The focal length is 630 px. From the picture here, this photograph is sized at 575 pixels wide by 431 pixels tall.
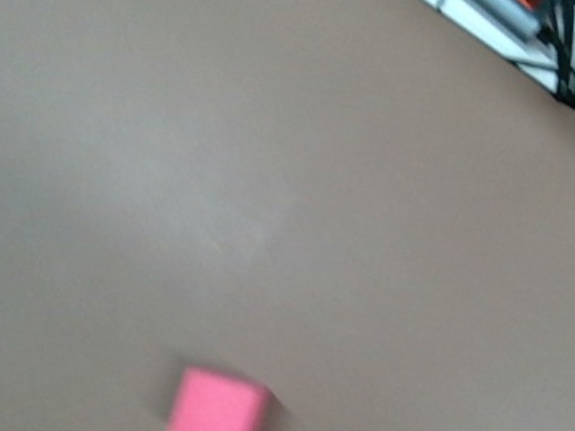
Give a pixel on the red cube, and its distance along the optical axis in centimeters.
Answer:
(218,415), 50.2 centimeters

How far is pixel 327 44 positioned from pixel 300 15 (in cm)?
4.2

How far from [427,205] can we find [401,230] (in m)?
0.035

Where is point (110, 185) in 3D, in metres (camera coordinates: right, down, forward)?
(-0.168, -0.027, 0.625)

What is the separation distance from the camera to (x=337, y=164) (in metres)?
0.601

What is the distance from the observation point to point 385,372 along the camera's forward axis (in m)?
0.549

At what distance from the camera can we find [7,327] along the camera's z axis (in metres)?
0.604

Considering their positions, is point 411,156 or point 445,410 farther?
point 411,156

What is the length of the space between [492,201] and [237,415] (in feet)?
0.986

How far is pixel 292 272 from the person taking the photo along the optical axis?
1.908ft

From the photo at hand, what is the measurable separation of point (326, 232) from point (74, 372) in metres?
0.265

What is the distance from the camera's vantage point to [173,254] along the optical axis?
0.600m

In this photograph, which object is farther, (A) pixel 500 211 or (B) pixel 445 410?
(A) pixel 500 211

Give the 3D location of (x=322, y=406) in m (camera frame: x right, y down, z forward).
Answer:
(0.032, 0.172, 0.549)

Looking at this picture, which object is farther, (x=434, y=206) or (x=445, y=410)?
(x=434, y=206)

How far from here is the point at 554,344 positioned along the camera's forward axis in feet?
1.753

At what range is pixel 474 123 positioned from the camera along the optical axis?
594 millimetres

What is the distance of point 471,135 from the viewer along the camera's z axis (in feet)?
1.939
